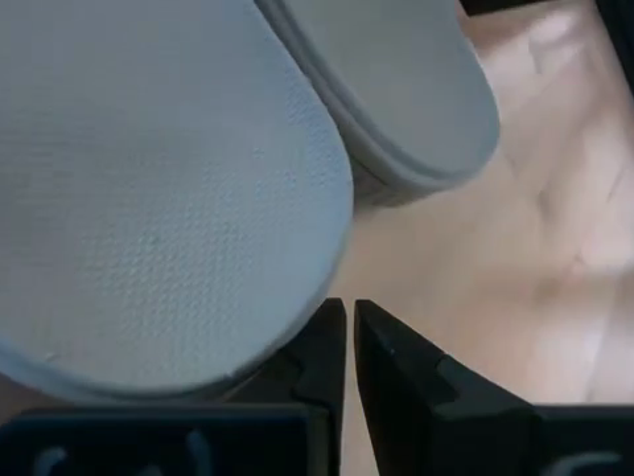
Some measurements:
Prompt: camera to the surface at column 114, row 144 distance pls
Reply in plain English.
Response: Close to 0.075 m.

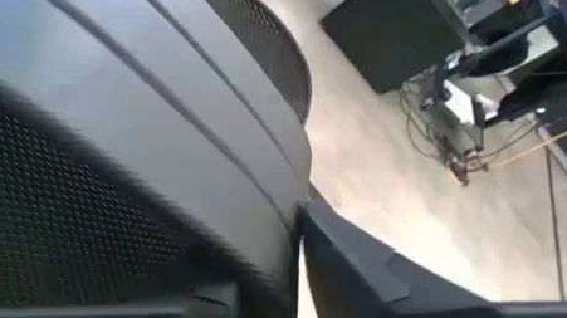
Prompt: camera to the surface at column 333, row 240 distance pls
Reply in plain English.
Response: Close to 0.082 m.

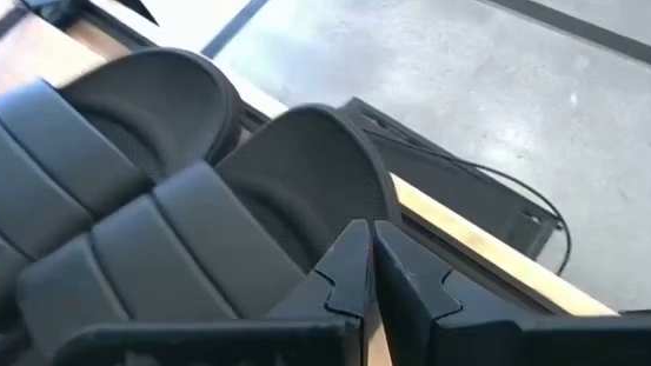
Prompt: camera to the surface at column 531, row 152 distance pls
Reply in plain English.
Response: Close to 1.205 m.

